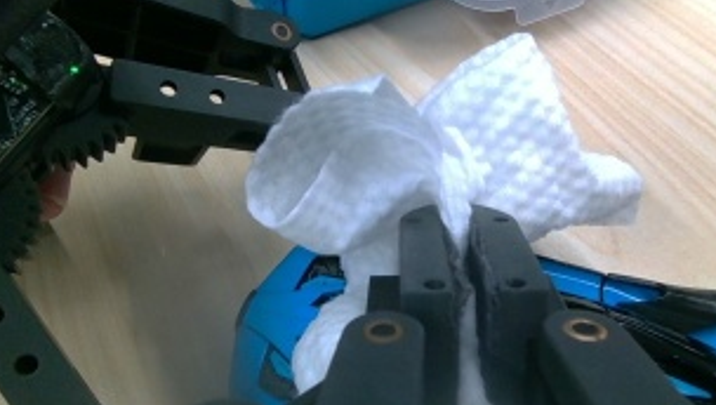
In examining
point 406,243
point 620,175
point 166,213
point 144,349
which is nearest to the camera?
point 406,243

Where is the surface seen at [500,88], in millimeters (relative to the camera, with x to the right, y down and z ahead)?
(25, -20, 88)

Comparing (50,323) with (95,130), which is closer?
(95,130)

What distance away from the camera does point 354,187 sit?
91 millimetres

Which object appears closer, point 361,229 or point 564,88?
point 361,229

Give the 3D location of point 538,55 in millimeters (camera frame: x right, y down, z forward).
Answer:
(32, -26, 89)

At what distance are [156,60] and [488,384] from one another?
0.11 m

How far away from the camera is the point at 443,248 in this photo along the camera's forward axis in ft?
0.26

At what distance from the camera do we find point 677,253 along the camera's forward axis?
0.447 feet

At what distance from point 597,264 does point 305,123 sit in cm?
9.7

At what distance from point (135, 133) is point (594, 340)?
0.344 feet

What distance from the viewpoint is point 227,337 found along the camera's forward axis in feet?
0.50

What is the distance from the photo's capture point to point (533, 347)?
0.230 ft

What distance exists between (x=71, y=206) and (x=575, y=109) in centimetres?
18.1

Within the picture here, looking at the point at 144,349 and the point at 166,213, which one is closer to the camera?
the point at 144,349

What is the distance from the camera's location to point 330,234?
0.314 feet

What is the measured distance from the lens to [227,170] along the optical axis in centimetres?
18.7

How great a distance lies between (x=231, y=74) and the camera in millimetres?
138

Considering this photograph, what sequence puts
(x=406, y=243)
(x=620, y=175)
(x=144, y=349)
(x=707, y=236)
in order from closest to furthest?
(x=406, y=243)
(x=620, y=175)
(x=707, y=236)
(x=144, y=349)

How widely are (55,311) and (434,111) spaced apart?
14.4 cm

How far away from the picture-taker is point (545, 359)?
0.06m

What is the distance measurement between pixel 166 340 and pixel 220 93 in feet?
0.26

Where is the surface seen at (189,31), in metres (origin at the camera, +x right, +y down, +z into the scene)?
(-0.039, -0.040, 0.124)
